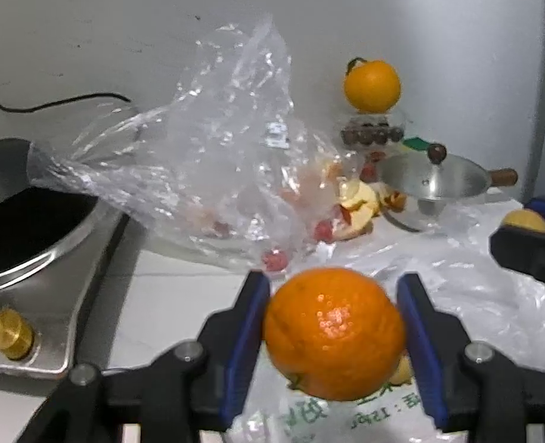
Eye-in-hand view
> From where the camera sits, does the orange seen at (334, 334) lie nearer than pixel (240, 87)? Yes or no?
Yes.
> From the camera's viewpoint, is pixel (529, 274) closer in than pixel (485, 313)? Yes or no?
Yes.
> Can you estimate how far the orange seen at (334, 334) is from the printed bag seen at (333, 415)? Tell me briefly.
My estimate is 8.2 inches.
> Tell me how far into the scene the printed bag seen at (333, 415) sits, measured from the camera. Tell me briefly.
Estimated at 10.2 inches.
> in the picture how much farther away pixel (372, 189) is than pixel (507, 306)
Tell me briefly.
Pixel (372, 189) sits 11.0 inches further back.
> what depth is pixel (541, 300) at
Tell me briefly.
Somewhere near 10.3 inches.
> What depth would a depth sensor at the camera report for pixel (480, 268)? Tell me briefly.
About 12.4 inches from the camera.
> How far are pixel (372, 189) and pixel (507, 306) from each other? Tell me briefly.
Just about 12.6 inches.
